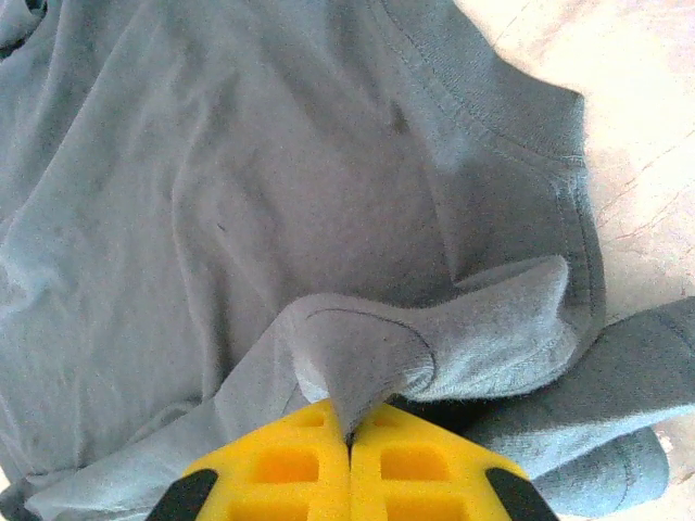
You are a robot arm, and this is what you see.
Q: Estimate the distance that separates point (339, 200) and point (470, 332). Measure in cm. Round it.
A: Close to 13 cm.
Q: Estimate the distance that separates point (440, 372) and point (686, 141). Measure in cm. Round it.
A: Close to 13 cm.
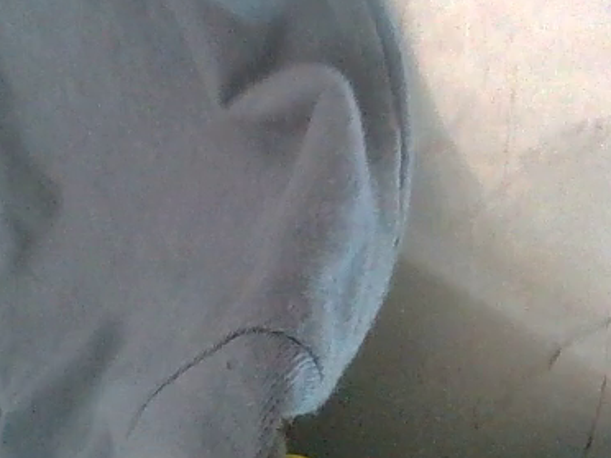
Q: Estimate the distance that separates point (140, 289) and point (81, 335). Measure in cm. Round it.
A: Close to 3 cm.
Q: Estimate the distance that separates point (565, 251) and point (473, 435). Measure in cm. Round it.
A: Close to 6 cm.
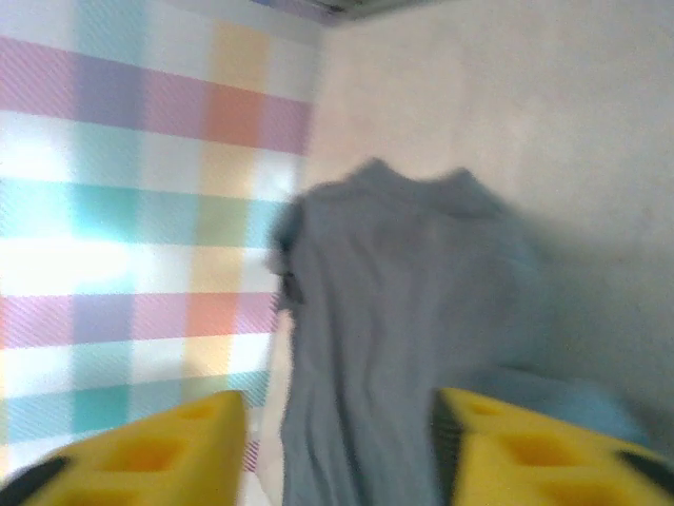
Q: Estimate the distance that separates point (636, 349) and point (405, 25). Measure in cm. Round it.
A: Close to 40 cm.
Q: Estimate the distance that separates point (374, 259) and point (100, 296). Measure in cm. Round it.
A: Close to 45 cm.
